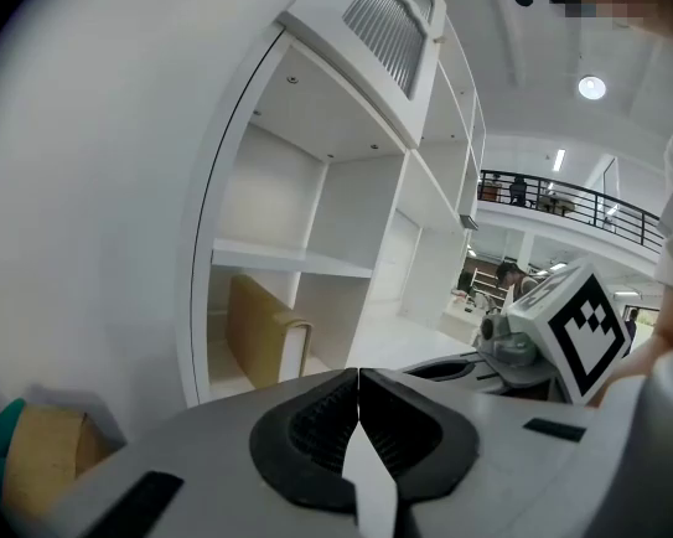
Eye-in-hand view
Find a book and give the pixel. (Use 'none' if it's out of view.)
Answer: (264, 329)
